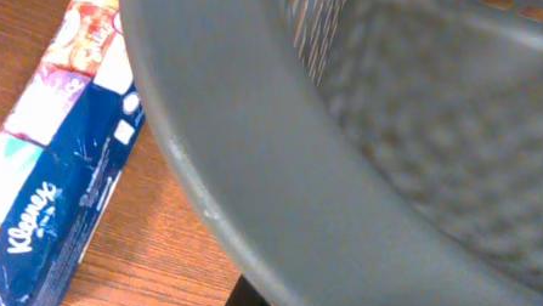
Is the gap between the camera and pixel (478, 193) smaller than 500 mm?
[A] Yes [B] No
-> [A] Yes
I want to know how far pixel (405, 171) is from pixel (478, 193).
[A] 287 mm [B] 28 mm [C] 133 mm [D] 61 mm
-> [D] 61 mm
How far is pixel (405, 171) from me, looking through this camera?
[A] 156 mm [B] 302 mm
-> [B] 302 mm
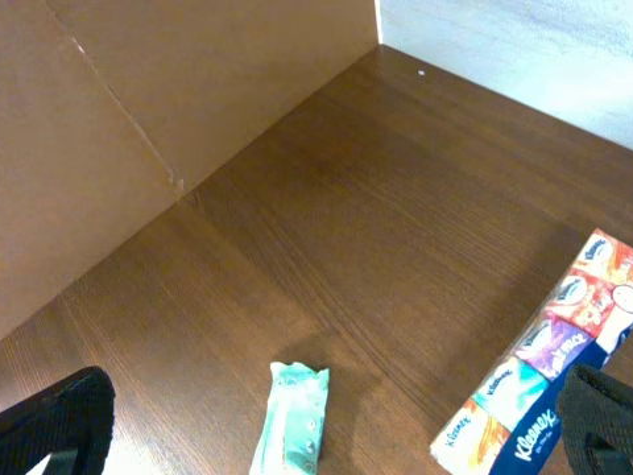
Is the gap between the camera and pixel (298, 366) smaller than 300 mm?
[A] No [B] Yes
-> [A] No
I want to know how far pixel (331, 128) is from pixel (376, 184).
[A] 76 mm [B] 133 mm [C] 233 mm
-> [B] 133 mm
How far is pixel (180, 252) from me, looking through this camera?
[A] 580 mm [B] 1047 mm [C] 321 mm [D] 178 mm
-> [A] 580 mm
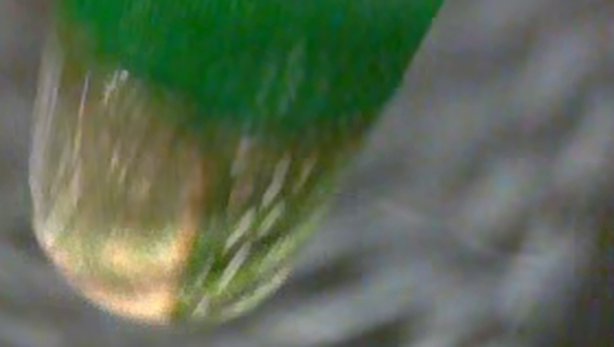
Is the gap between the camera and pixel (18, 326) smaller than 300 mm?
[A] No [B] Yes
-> [B] Yes
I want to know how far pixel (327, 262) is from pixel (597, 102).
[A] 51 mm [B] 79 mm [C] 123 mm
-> [B] 79 mm
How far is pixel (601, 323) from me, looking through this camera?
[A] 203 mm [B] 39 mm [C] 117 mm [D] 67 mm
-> [A] 203 mm
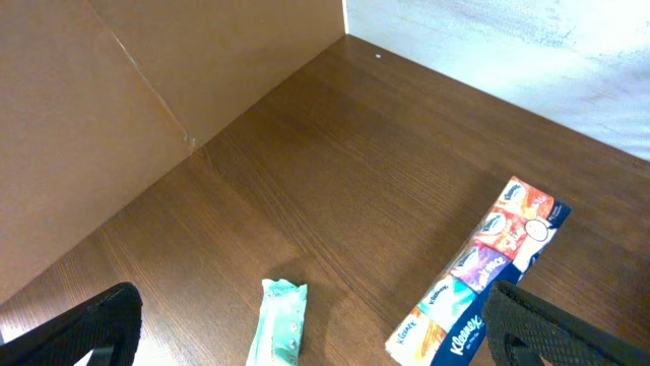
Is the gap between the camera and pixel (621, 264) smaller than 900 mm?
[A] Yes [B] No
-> [A] Yes
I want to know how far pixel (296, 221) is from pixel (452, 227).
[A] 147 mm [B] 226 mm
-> [B] 226 mm
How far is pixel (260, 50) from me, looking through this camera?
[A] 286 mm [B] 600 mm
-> [B] 600 mm
